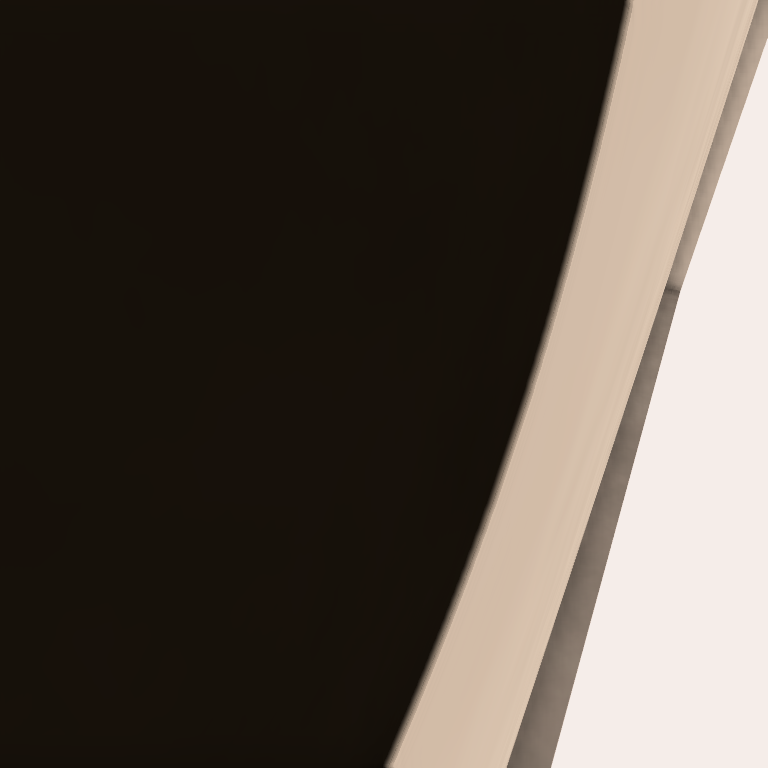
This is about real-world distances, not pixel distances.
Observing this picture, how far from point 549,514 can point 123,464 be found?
0.12 m

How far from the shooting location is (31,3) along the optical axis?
88mm

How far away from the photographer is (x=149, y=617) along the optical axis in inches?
6.14

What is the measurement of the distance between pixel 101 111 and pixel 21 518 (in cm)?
8.4

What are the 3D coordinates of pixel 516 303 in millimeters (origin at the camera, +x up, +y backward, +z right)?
(66, -442, 109)

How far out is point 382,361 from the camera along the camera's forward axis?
24.6 centimetres

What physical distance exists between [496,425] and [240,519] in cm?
36.5

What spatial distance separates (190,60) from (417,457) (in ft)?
0.82

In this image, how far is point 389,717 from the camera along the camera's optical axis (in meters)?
0.47

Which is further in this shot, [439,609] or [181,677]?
[439,609]

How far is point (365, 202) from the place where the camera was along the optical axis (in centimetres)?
19.4

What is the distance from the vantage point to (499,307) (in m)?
0.40

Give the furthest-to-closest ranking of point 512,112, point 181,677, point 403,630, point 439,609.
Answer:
point 439,609, point 403,630, point 512,112, point 181,677

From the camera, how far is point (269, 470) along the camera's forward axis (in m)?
0.19

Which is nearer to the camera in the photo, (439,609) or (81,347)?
(81,347)

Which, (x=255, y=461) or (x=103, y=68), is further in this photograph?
(x=255, y=461)

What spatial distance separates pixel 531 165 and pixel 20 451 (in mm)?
351

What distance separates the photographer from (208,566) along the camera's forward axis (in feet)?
0.57

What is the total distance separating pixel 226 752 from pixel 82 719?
0.330ft

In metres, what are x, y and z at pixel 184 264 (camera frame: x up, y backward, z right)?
(0.029, -0.130, -0.048)

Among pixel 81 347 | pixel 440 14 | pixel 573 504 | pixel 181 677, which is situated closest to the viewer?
pixel 573 504

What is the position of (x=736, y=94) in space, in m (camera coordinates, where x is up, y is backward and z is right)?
(0.818, -1.518, 0.996)

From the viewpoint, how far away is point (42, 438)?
111 millimetres
